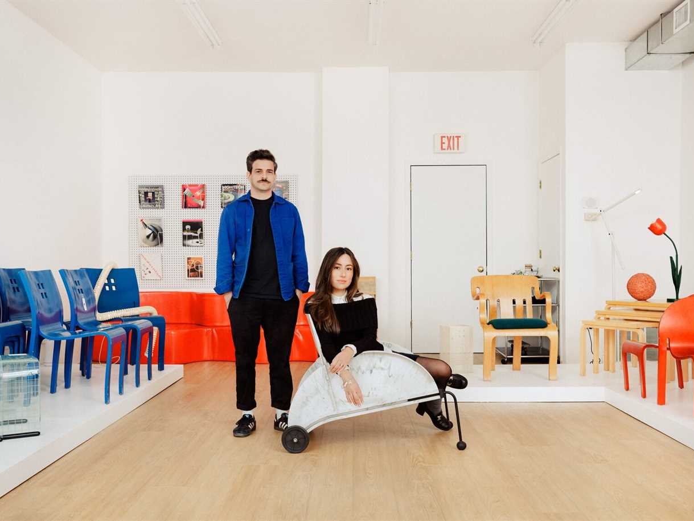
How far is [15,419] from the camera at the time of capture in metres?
2.91

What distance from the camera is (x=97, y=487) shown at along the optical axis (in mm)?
2508

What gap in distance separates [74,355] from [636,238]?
5764 millimetres

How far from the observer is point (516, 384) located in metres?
4.24

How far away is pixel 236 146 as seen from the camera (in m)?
6.57

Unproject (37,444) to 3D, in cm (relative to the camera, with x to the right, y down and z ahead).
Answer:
(-150, 89, 278)

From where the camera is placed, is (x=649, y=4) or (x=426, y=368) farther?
(x=649, y=4)

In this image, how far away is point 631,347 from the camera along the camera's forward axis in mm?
3905

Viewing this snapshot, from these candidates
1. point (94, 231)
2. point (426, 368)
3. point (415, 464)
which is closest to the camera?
point (415, 464)

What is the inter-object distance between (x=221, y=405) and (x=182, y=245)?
298 cm

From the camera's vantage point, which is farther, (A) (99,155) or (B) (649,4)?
(A) (99,155)

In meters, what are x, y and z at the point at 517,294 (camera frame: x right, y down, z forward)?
(1.43, 0.28, 4.81)

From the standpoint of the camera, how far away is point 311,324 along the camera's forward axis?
3115 mm

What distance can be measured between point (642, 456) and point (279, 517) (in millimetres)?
1890

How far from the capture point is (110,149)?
6.60 m

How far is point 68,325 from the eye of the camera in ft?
14.4

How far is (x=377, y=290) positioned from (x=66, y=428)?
3.68 metres

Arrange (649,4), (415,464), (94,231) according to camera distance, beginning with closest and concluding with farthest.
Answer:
1. (415,464)
2. (649,4)
3. (94,231)

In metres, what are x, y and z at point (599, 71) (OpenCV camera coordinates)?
(2.51, -1.87, 5.70)

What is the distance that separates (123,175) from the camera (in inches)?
260

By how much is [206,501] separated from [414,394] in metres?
1.20

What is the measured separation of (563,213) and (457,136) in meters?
1.51

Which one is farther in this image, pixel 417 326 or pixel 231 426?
pixel 417 326
